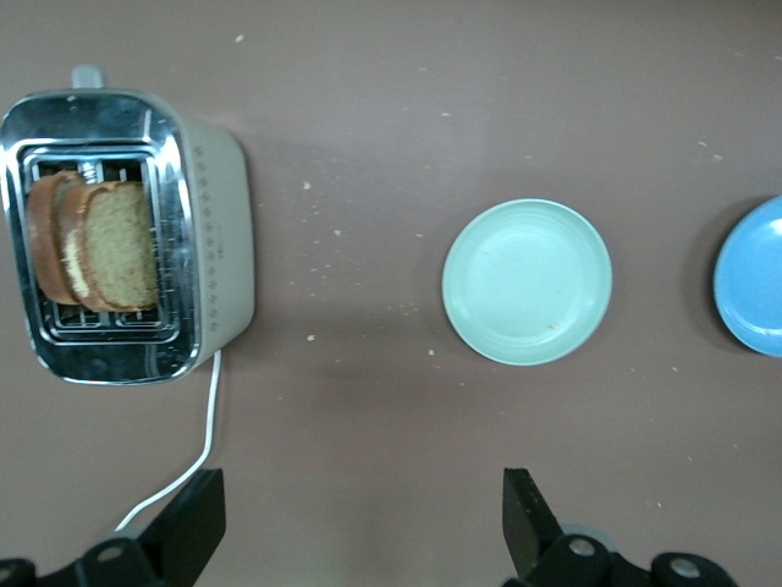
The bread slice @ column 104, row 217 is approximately 7.3 cm in width.
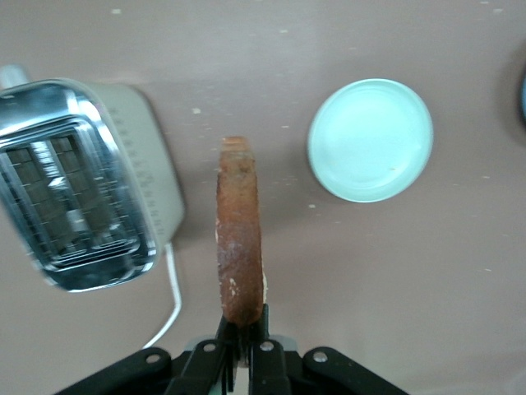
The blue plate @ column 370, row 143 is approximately 20.3 cm in width.
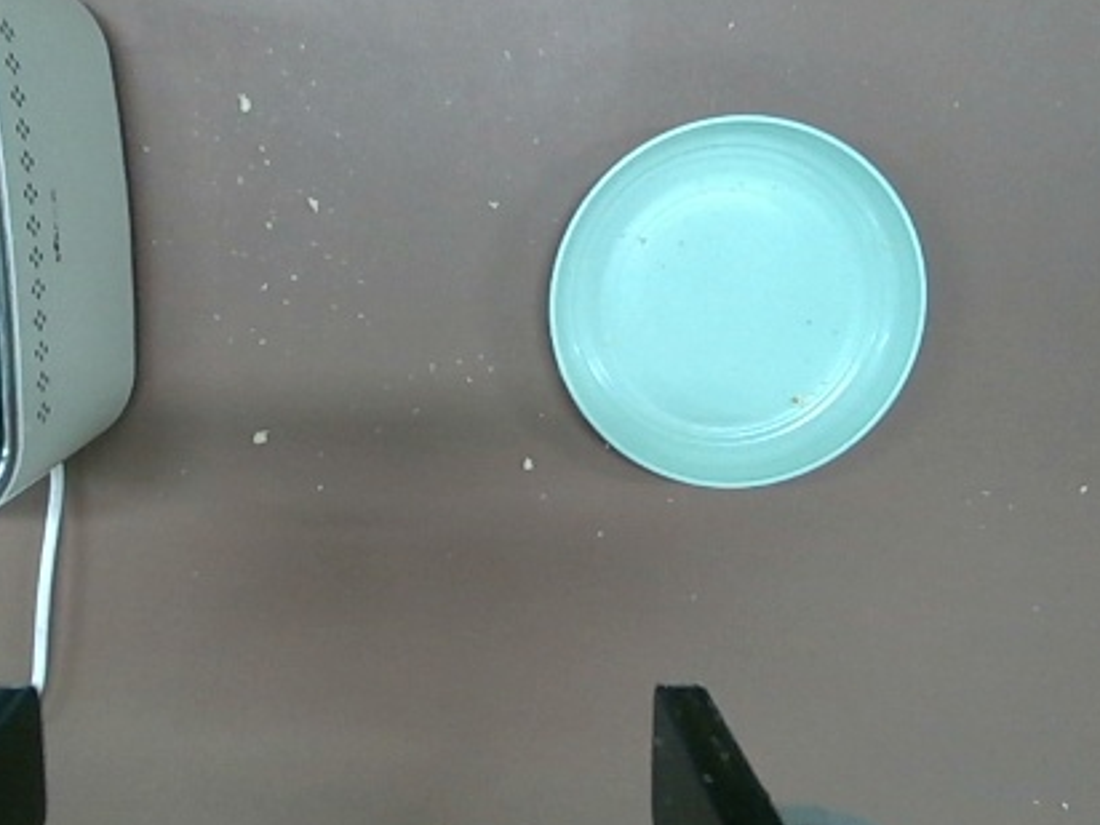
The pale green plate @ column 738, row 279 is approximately 19.9 cm in width.
